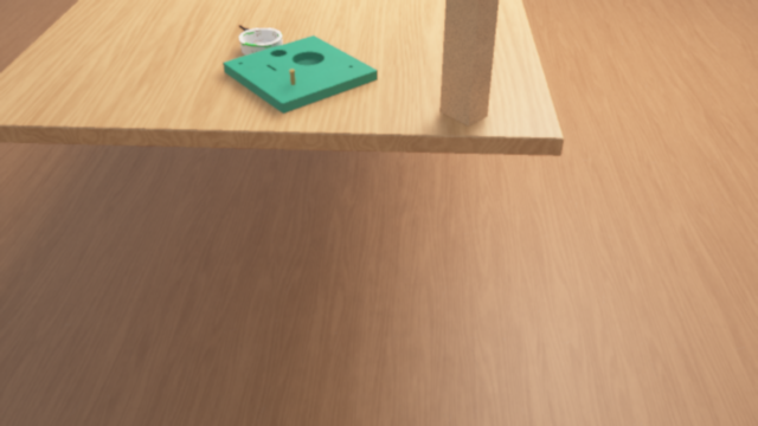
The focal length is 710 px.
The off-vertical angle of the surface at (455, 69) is 0°.
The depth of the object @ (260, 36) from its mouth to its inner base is 0.019 m.
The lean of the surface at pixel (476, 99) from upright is 0°.
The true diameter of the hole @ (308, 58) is 0.053 m.
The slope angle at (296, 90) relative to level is 1°.
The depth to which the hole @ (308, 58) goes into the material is 0.014 m.
